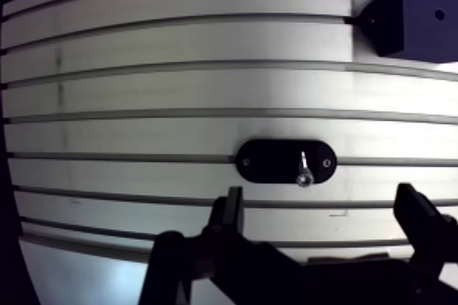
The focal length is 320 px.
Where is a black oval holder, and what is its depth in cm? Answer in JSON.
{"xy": [264, 160], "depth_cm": 32.1}
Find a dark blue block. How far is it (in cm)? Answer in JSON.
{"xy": [423, 34], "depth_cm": 23.2}
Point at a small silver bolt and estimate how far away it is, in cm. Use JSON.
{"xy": [303, 168], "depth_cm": 28.9}
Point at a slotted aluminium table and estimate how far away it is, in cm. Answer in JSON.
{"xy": [123, 99], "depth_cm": 32.6}
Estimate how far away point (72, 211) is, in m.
0.361
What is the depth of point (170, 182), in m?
0.344
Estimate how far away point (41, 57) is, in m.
0.317
